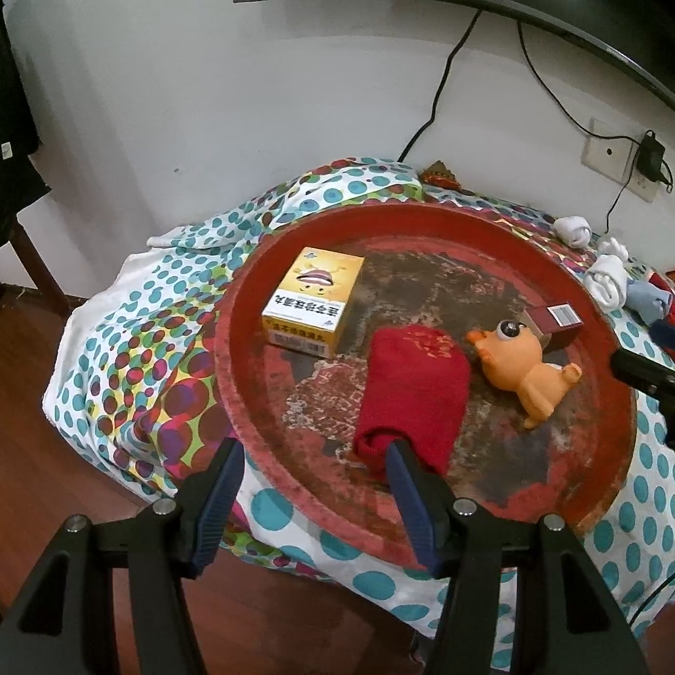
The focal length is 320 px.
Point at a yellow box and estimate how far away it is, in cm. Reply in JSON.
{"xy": [314, 301], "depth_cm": 21.1}
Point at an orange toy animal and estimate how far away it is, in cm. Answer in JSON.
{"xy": [522, 369], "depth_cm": 16.6}
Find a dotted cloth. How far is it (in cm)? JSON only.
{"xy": [138, 364], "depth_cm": 34.8}
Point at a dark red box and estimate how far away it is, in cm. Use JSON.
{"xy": [556, 325], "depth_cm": 19.6}
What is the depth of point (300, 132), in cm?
42.1
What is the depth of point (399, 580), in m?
0.134
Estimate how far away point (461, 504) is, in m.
0.071
